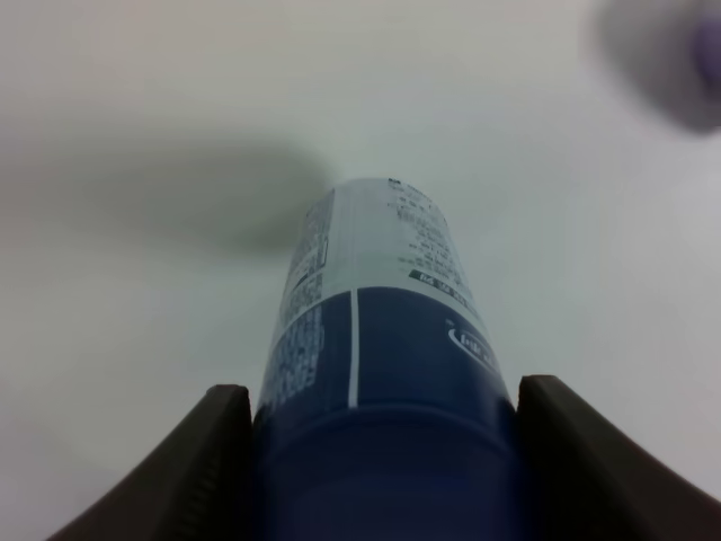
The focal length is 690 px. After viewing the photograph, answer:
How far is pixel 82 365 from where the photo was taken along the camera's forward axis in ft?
0.986

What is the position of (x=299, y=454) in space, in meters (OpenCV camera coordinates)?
(-0.008, 0.023, 0.085)

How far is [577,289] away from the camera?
0.297 meters

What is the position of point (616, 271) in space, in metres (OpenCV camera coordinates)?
(0.108, 0.000, 0.295)

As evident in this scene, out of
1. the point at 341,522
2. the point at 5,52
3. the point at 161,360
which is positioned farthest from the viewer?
the point at 161,360

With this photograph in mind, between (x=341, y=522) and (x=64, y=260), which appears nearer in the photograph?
(x=341, y=522)

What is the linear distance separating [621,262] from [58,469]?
0.267 meters

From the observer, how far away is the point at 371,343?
3.95 inches

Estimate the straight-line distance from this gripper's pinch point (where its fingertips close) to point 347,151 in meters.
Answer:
0.172

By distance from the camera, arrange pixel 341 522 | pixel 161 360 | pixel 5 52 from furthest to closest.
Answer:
1. pixel 161 360
2. pixel 5 52
3. pixel 341 522

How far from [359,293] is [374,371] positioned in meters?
0.026

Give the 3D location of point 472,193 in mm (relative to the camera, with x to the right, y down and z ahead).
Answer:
(44, -32, 281)

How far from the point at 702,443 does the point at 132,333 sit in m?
0.265

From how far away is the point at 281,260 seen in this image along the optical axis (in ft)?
0.945

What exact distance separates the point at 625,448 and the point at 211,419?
56 millimetres

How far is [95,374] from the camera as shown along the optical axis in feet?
0.992

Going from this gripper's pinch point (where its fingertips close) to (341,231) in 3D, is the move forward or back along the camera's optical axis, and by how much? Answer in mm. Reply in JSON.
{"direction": "forward", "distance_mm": 30}

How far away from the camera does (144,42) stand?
0.258m

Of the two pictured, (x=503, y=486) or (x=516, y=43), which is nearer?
(x=503, y=486)

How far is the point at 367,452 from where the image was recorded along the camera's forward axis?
0.082 meters

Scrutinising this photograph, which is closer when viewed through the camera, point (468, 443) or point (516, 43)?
point (468, 443)

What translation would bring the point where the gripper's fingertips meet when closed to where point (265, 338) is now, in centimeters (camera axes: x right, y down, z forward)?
(-4.7, 0.1, 18.0)

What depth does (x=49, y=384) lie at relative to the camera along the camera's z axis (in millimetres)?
303

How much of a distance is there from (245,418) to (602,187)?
0.715 feet

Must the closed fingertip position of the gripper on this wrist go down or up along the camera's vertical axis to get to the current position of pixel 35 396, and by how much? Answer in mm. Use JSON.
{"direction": "down", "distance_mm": 27}

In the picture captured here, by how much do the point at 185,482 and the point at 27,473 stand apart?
0.915ft

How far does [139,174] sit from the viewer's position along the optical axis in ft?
0.900
